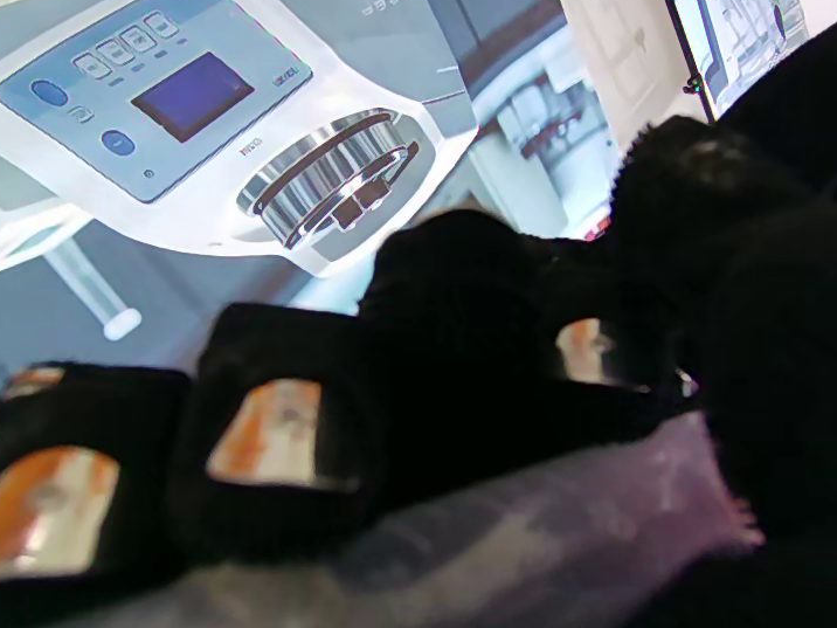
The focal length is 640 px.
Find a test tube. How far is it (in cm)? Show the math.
Location: (69, 261)
Edge pixels: (60, 244), (128, 332)
Apparent size = sqrt((128 - 60)^2 + (332 - 244)^2) = 111 px
True size: about 9.7 cm
Depth = focal length * true size / apparent size = 640 * 9.7 / 111 = 55.9 cm
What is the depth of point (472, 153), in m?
1.036
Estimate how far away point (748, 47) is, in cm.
184.8
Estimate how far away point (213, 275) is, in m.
0.667
